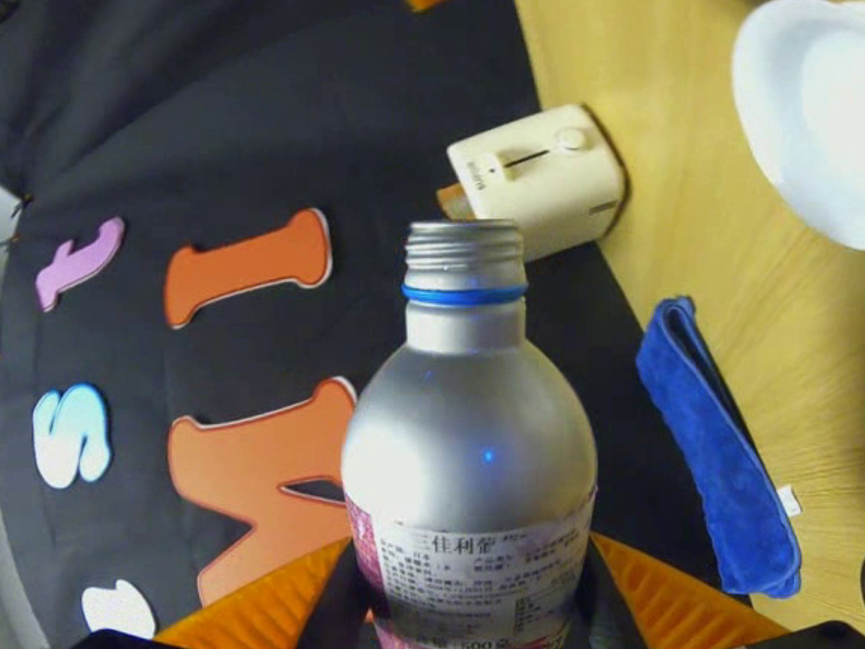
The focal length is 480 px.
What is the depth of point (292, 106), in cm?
58.4
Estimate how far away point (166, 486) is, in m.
0.57
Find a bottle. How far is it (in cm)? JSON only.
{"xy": [470, 435], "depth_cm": 9.2}
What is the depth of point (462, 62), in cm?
56.0
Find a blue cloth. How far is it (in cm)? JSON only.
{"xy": [758, 556], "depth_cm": 34.9}
